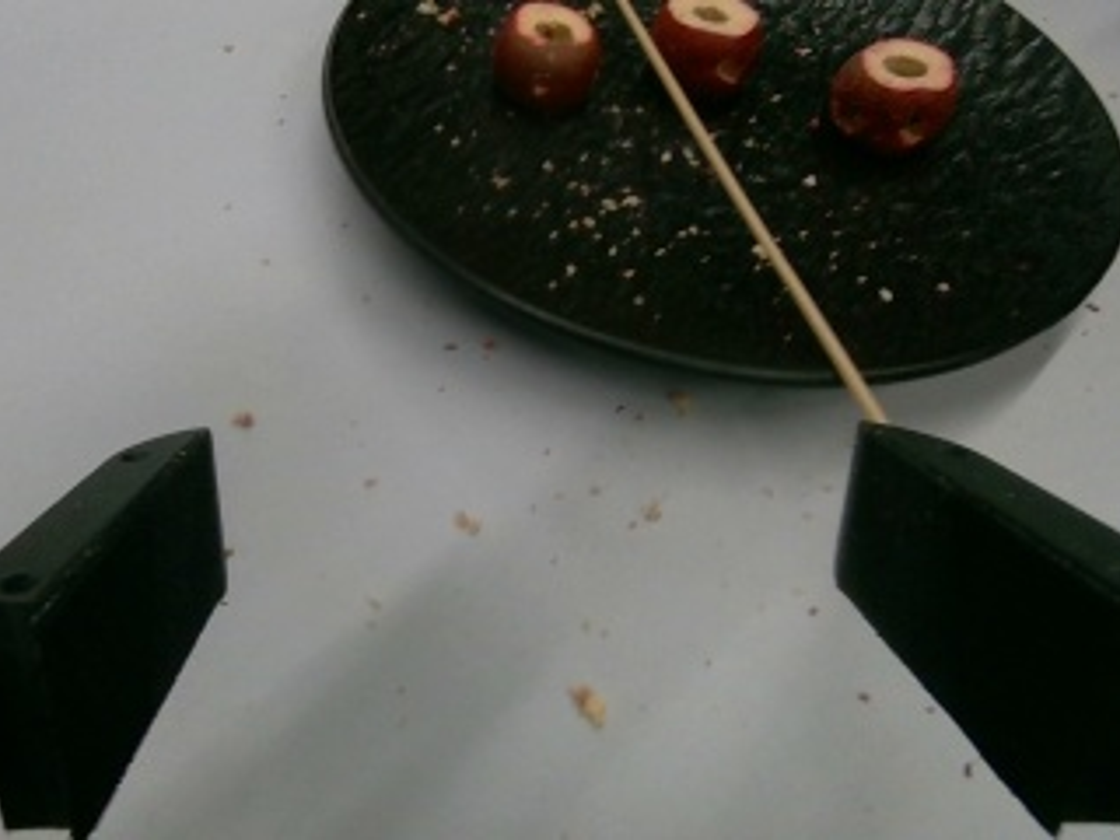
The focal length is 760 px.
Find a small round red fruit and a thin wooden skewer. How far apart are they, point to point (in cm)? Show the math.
Small round red fruit: at (547, 43), depth ≈ 20.3 cm
Thin wooden skewer: at (834, 358), depth ≈ 15.2 cm
Difference across the image ≈ 10.2 cm
Depth difference = 20.3 - 15.2 = 5.1 cm
Distance = √(difference across the image² + depth difference²) = √(10.2² + 5.1²) = 11.4 cm
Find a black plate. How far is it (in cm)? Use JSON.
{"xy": [953, 243], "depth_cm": 18.4}
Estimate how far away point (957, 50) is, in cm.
22.5
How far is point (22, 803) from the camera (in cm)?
6.3
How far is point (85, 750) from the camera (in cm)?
6.6
